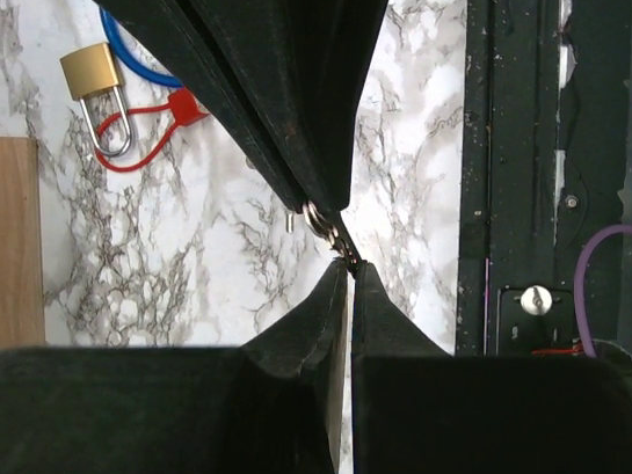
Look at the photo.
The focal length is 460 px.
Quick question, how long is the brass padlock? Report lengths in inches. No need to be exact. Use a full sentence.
The span of the brass padlock along its longest direction is 4 inches.
